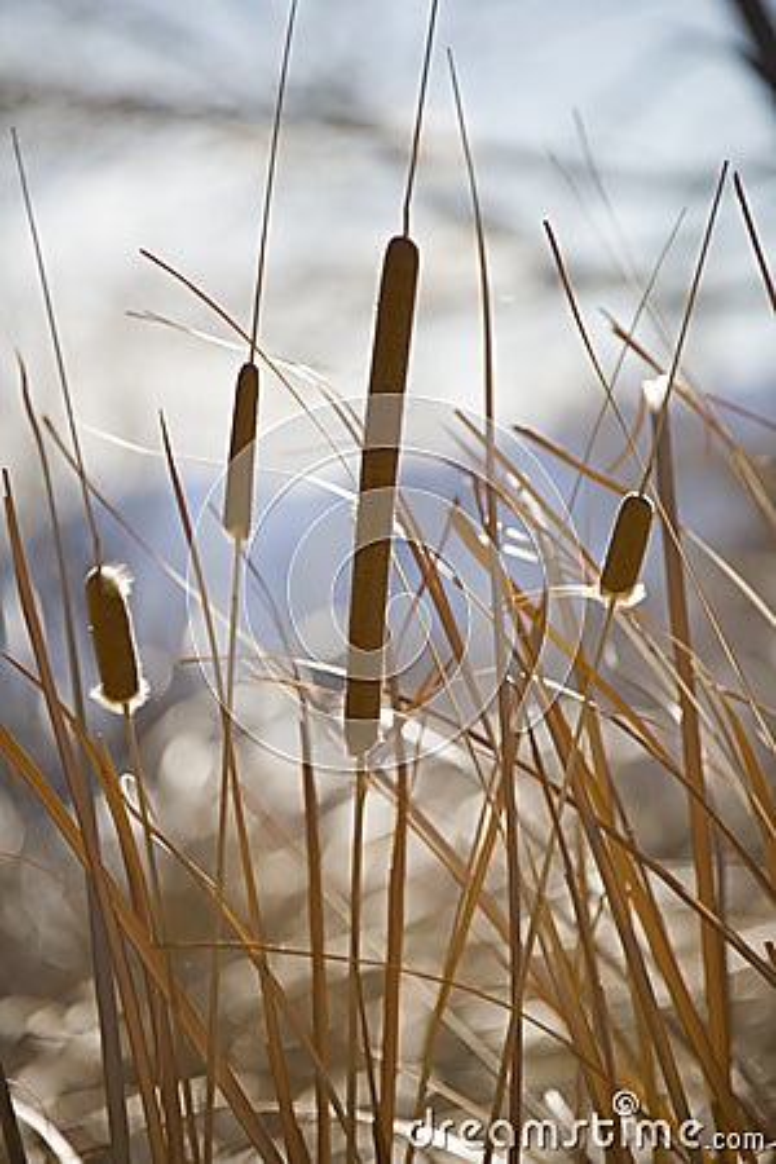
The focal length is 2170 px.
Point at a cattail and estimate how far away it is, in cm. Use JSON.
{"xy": [376, 495], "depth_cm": 83.8}
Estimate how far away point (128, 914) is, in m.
0.855
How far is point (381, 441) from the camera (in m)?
0.844
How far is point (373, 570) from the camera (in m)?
0.828
